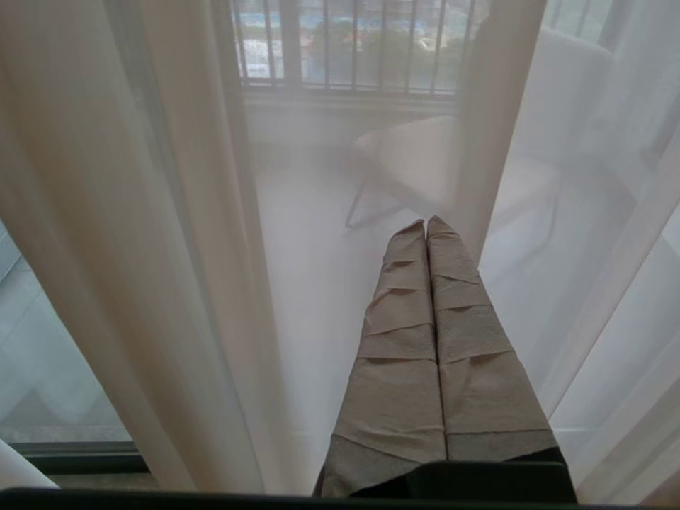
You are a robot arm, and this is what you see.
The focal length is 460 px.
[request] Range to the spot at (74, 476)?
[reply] Roughly 118.1 centimetres.
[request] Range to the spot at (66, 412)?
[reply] Roughly 127.7 centimetres.
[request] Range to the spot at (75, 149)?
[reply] Roughly 38.1 centimetres.
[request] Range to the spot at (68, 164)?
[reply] Roughly 38.8 centimetres.
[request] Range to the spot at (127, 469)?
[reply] Roughly 119.6 centimetres.
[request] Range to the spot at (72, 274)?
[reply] Roughly 44.6 centimetres.
